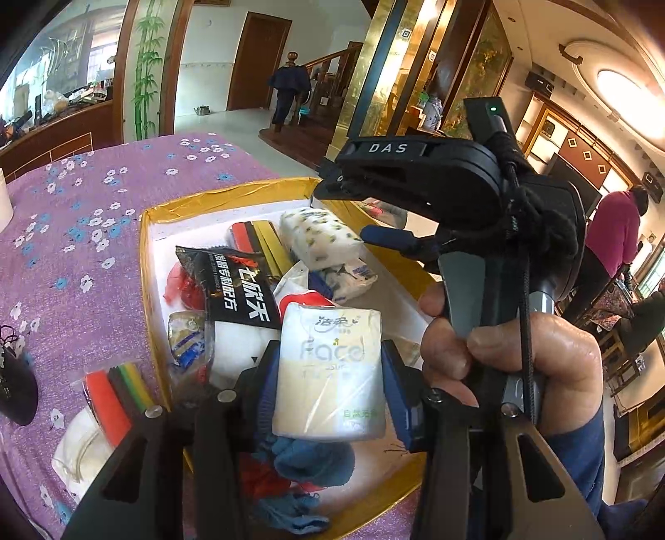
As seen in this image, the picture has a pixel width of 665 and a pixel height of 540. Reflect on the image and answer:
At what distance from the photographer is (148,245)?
195mm

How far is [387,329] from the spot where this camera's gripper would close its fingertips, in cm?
11.0

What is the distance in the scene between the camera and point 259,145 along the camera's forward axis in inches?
100.85

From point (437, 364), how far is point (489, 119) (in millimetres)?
133

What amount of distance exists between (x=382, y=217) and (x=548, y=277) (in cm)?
195.0

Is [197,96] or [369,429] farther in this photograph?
[197,96]

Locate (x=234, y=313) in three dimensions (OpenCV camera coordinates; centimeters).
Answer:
(-5.0, 1.7, 12.5)

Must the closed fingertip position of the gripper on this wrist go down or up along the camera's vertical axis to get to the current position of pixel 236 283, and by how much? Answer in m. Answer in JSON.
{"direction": "up", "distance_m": 0.033}

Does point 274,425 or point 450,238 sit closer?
point 274,425

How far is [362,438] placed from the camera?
9.2 centimetres

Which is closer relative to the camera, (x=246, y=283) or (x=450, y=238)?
(x=450, y=238)

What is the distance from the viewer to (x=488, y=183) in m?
0.08

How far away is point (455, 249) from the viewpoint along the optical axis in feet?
0.40

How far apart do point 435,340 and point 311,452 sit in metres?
0.09

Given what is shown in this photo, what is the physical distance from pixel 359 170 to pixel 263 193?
197 millimetres

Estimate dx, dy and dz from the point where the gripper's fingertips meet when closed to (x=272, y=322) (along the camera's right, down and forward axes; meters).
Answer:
(-0.031, -0.012, 0.002)

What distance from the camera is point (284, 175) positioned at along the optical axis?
2.13 meters

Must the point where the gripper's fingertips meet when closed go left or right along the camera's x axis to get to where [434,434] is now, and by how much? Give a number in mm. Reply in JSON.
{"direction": "right", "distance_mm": 31}

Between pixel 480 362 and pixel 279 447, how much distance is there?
0.354 feet

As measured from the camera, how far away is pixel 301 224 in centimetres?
22.7

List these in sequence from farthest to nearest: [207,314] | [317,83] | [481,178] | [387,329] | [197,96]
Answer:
[197,96]
[317,83]
[387,329]
[207,314]
[481,178]

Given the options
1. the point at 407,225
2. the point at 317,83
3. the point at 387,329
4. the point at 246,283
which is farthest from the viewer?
the point at 317,83

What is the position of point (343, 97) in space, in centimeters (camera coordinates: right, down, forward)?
(16.1, -240.1, 274.5)

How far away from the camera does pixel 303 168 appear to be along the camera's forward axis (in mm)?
2330

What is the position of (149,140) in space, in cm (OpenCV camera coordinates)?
(-43.5, -33.2, 42.4)

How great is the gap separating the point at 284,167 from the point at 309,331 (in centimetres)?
245.4

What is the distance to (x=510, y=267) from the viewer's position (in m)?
0.10
